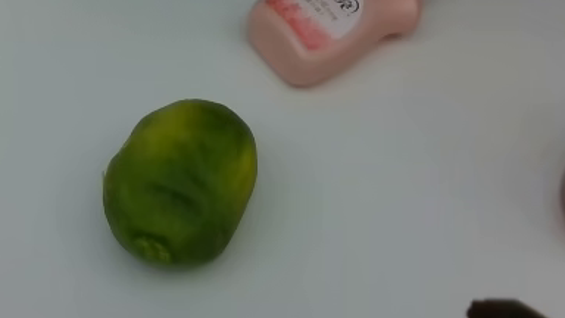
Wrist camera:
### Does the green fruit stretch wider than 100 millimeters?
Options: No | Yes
No

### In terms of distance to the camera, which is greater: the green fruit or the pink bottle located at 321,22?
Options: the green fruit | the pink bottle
the pink bottle

